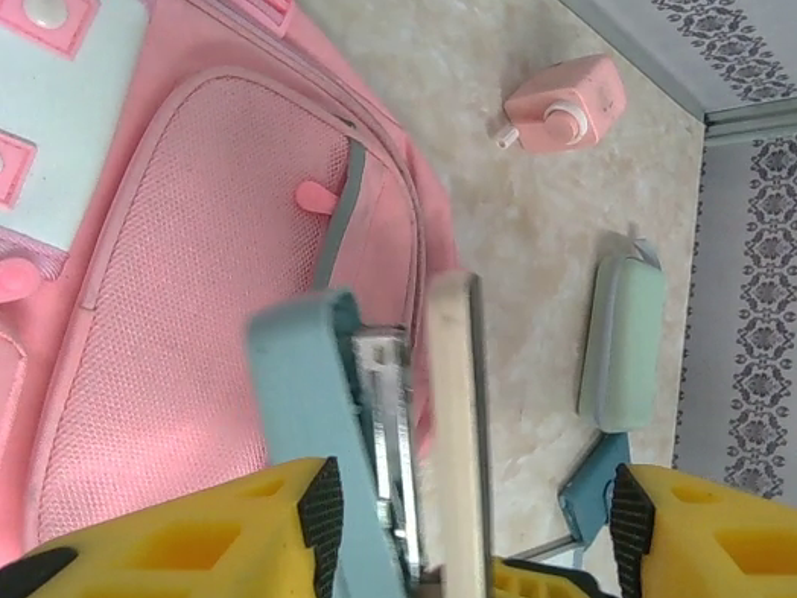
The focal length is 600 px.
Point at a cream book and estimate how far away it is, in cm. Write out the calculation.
Location: (450, 420)
Edge pixels: (431, 453), (487, 450)
Size in the image = sqrt((487 - 431)^2 + (453 - 450)^2) = 56 px
Real size ≈ 1.6 cm
Depth = focal length * real size / size in the image = 600 * 1.6 / 56 = 17.1 cm
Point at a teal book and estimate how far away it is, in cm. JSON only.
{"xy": [324, 405], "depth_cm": 17.4}
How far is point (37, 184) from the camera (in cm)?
20.8
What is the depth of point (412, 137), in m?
0.436
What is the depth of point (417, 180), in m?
0.366
